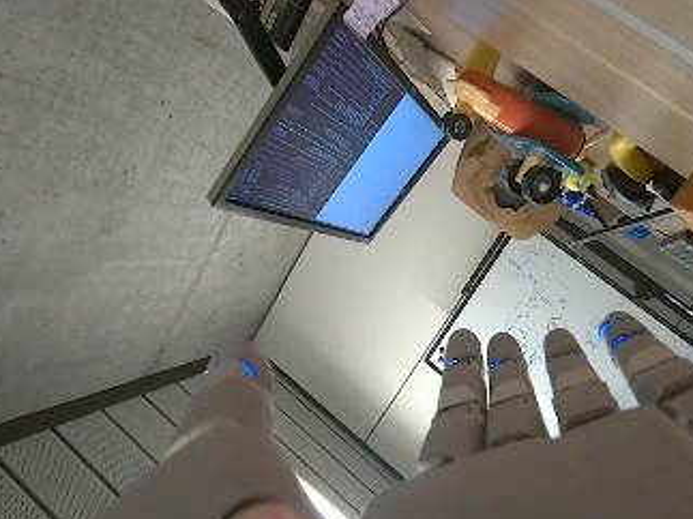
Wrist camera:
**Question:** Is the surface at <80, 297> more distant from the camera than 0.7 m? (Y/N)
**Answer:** Y.

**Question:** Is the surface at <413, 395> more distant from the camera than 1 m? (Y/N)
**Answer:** Y.

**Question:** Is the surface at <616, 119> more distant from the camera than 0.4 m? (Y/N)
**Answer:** Y.

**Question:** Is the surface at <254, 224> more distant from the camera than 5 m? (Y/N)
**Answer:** N.

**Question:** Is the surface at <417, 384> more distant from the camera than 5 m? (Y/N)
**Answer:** N.

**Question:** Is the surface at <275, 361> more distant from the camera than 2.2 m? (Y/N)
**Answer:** Y.

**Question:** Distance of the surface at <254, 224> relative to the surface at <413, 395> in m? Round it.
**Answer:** 1.1 m.

